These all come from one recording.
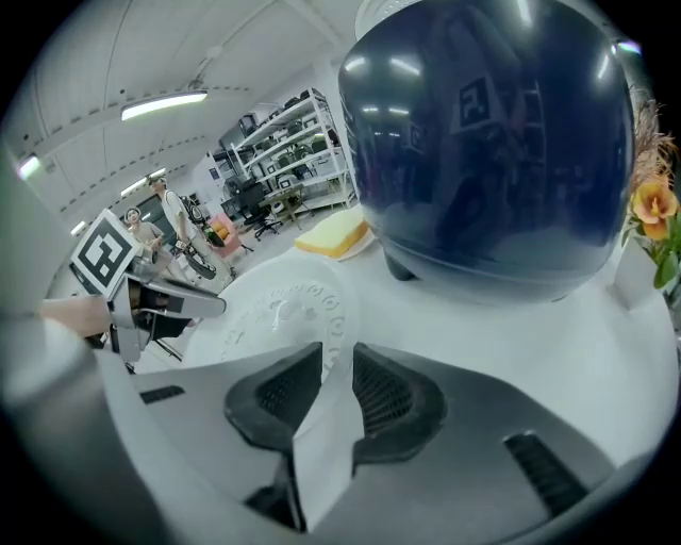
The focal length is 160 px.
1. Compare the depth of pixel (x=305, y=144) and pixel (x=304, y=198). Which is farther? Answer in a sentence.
Of pixel (x=305, y=144) and pixel (x=304, y=198), the more remote from the camera is pixel (x=304, y=198).
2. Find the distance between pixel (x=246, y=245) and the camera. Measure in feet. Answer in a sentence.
Pixel (x=246, y=245) has a depth from the camera of 10.1 ft.
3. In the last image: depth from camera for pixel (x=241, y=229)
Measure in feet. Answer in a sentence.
The camera sees pixel (x=241, y=229) at a depth of 11.7 ft.
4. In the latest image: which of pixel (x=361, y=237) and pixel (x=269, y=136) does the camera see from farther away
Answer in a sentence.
Between pixel (x=269, y=136) and pixel (x=361, y=237), the one that lies farther from the camera is pixel (x=269, y=136).
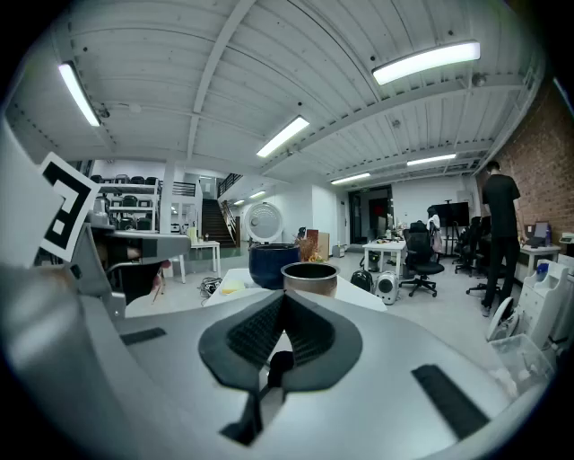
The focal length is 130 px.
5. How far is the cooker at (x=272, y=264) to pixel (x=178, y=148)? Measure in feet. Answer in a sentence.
In the real scene, the cooker at (x=272, y=264) and pixel (x=178, y=148) are separated by 11.6 ft, point to point.
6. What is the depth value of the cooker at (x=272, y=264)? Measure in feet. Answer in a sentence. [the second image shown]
Along the camera's viewing axis, the cooker at (x=272, y=264) is 2.0 ft out.
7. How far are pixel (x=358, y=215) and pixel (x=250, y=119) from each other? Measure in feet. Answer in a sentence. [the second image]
Pixel (x=358, y=215) and pixel (x=250, y=119) are 16.3 ft apart.
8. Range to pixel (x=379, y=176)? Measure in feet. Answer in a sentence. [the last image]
Seen from the camera, pixel (x=379, y=176) lies at a depth of 11.9 ft.
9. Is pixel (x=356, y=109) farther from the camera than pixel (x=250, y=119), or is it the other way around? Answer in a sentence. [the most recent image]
Of pixel (x=356, y=109) and pixel (x=250, y=119), the one sitting further away is pixel (x=250, y=119).
